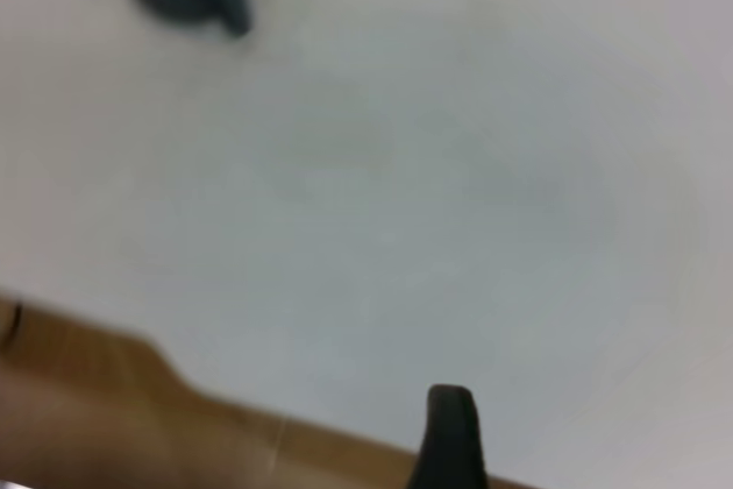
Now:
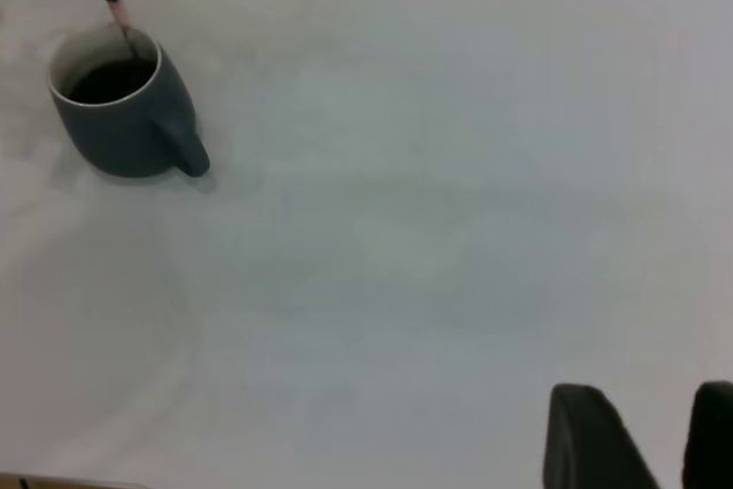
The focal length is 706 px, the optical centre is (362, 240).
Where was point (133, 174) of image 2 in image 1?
[172, 20]
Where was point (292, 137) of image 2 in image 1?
[338, 11]
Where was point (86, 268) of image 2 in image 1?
[116, 109]
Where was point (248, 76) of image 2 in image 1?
out of view
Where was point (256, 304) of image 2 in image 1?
[275, 177]
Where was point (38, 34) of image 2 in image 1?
out of view
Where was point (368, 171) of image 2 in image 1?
[407, 62]
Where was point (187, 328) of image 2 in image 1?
[206, 188]
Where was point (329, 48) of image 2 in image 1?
out of view
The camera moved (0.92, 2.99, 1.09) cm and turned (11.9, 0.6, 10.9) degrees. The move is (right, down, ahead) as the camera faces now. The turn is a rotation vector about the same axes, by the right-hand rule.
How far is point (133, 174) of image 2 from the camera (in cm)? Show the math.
In image 1: (172, 20)
Lens distortion: small
Without the rotation = (172, 20) rotated by (-11.9, -0.6, -10.9) degrees = (148, 211)
Parallax in y = 211 - 174 = 37 px
Pixels from centre = 211 - 240 = -29 px
Depth = (focal length * move down - pixels from centre * move ahead) / parallax = (706 * 2.99 - (-29) * 1.09) / 37 = (2110.94 - (-31.61)) / 37 = 2142.55 / 37 = 57.9 cm
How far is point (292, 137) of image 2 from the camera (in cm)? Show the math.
In image 1: (338, 11)
Lens distortion: small
Without the rotation = (338, 11) rotated by (-11.9, -0.6, -10.9) degrees = (304, 173)
Parallax in y = 173 - 137 = 36 px
Pixels from centre = 173 - 240 = -67 px
Depth = (focal length * move down - pixels from centre * move ahead) / parallax = (706 * 2.99 - (-67) * 1.09) / 36 = (2110.94 - (-73.03)) / 36 = 2183.97 / 36 = 60.7 cm
